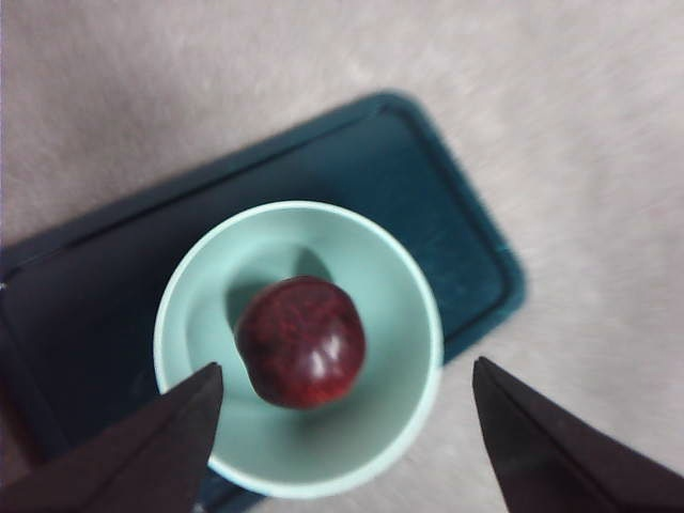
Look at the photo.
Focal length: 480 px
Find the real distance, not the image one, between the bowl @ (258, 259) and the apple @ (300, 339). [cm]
roughly 6.3 cm
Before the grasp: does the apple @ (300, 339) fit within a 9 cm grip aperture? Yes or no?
yes
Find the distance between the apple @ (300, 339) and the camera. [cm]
roughly 20.8 cm
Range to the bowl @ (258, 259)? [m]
roughly 0.254 m
